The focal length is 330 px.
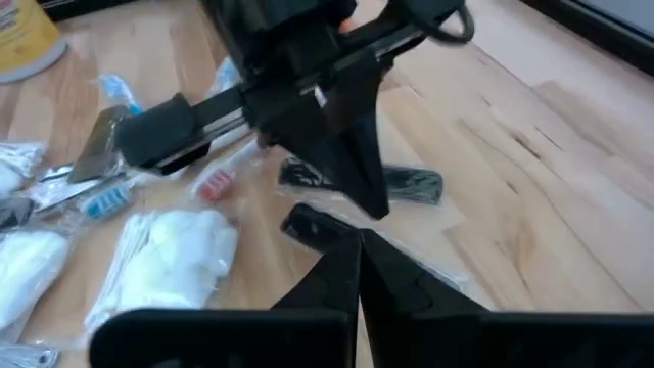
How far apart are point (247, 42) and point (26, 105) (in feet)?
1.227

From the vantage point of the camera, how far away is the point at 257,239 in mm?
238

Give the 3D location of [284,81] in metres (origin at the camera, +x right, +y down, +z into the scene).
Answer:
(-0.020, -0.049, 0.155)

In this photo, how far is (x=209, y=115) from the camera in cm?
15.9

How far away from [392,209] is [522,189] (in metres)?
0.095

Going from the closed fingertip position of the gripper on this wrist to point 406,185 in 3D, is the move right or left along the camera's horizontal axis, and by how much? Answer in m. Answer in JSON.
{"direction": "right", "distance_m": 0.049}

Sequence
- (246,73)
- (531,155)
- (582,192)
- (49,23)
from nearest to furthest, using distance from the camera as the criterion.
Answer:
(246,73)
(582,192)
(531,155)
(49,23)

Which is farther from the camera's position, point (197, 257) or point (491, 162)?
point (491, 162)

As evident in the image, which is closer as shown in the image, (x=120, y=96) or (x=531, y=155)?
(x=531, y=155)

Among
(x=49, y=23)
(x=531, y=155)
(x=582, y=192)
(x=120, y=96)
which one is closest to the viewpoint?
(x=582, y=192)

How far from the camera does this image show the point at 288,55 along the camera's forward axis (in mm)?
149

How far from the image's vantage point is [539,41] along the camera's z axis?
33.9cm

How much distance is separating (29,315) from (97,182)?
10.3 centimetres

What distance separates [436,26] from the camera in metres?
0.161

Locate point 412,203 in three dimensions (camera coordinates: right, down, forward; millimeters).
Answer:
(62, 13, 242)

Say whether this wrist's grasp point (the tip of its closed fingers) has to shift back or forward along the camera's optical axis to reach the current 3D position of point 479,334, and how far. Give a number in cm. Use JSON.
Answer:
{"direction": "back", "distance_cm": 7.3}

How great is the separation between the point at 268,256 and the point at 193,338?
0.198 meters

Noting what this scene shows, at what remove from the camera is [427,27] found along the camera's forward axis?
6.30 inches

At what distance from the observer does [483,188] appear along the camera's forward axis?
244mm

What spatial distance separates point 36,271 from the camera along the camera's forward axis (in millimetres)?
221

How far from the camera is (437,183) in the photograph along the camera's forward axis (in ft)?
0.816

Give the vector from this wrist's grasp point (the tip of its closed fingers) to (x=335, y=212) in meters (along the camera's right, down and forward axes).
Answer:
(-0.004, 0.001, 0.136)

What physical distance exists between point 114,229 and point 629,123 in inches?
16.41

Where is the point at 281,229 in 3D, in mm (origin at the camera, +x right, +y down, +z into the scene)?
(-33, 32, 241)

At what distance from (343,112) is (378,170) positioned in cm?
3.4

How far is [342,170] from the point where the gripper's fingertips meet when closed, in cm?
6.4

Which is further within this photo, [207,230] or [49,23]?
[49,23]
